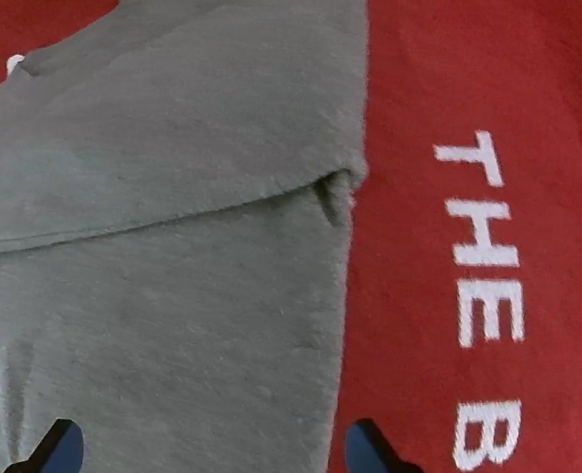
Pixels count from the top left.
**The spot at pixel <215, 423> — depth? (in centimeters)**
The spot at pixel <215, 423> sits about 15.6 centimeters away.

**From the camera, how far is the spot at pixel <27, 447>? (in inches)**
Estimated at 7.0 inches.

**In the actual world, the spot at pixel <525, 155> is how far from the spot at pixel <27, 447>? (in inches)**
13.5 inches or so.

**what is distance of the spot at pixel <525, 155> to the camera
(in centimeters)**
16.9 centimeters from the camera.

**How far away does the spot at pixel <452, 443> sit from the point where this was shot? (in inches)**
5.6 inches, roughly.

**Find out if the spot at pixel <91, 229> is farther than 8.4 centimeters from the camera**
yep

